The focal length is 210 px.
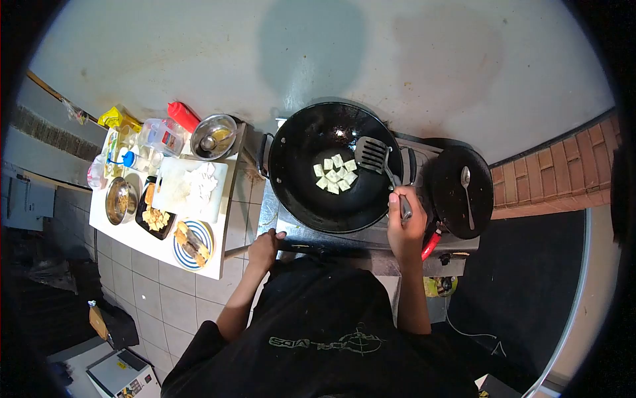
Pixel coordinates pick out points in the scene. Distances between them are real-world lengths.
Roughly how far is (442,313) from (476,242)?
1.054 m

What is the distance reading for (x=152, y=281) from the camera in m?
1.224

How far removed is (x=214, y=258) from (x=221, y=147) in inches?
15.98

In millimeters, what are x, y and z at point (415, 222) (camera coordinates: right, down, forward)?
(160, 40, 295)

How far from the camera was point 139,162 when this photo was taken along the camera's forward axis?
585 millimetres

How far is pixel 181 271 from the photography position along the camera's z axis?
49.89 inches

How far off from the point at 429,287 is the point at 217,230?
119.1cm

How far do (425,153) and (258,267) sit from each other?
578 millimetres

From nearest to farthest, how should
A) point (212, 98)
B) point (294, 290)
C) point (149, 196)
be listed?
point (294, 290)
point (212, 98)
point (149, 196)

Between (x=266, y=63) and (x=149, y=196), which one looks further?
(x=149, y=196)

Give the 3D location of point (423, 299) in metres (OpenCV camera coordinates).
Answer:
(0.212, 0.201, 0.322)

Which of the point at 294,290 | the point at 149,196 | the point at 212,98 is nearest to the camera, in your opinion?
the point at 294,290

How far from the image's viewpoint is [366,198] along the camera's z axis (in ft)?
1.615

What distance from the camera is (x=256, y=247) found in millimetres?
472

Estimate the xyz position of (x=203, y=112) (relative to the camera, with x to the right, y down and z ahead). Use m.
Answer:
(-0.414, -0.313, 0.633)

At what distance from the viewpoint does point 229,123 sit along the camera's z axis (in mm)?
671

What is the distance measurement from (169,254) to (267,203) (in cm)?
45.3

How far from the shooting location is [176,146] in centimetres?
66.9

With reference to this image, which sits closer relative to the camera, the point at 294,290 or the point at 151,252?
the point at 294,290

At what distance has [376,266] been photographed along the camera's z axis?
638 mm

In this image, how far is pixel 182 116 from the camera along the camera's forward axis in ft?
1.904

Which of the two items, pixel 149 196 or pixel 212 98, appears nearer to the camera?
pixel 212 98

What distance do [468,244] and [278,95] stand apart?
30.68 inches
